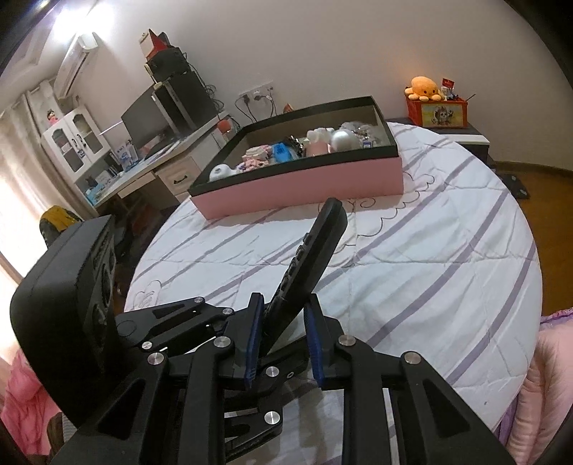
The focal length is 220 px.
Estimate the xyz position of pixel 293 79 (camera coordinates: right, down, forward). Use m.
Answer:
(0.065, -0.954, 1.014)

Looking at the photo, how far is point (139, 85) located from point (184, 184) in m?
1.077

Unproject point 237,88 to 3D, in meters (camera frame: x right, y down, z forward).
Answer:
(-0.279, -0.981, 1.110)

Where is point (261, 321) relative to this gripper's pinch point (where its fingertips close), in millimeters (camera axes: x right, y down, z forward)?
(-11, 1, -26)

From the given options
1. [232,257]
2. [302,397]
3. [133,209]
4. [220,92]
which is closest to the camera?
[302,397]

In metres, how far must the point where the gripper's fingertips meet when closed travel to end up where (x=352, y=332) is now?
0.056

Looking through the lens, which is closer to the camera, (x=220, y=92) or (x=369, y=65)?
(x=369, y=65)

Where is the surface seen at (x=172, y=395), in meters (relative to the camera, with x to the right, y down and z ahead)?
(-0.041, 0.056, 0.060)

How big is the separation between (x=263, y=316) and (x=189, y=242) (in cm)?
23.3

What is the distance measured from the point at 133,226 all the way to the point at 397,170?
243.4 centimetres

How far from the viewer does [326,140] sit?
0.266 metres

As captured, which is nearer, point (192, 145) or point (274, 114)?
point (192, 145)

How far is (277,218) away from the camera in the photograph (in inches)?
10.36

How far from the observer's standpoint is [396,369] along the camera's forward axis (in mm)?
62

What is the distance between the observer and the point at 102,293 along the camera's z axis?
0.223 feet

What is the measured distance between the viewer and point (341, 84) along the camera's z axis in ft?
3.203

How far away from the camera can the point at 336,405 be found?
0.110 m

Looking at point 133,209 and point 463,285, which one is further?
point 133,209

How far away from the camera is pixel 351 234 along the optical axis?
202 mm

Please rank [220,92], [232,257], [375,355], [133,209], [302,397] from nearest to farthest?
[375,355] → [302,397] → [232,257] → [220,92] → [133,209]

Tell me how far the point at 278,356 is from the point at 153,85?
5.371 feet

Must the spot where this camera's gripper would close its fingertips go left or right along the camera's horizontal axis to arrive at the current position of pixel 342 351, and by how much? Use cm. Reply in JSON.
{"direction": "right", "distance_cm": 2.1}

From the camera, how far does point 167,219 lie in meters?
2.189

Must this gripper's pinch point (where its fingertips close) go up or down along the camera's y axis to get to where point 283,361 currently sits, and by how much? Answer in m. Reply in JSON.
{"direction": "down", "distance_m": 0.029}

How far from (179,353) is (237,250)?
14.8 centimetres

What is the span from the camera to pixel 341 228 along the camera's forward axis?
107 millimetres

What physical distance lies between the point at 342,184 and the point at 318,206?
0.126 ft
